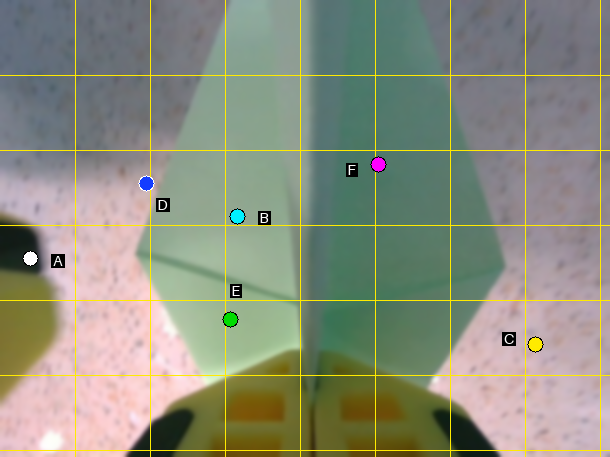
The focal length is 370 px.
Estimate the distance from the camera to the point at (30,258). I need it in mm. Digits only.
111
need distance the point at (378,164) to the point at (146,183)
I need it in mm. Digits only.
108
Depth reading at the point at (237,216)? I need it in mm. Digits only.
97
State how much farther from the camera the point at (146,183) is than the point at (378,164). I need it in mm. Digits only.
66
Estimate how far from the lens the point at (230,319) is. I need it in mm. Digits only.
105
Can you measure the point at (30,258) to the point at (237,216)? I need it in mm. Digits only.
67
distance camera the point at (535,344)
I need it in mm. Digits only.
144
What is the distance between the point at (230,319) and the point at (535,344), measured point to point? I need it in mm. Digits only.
118
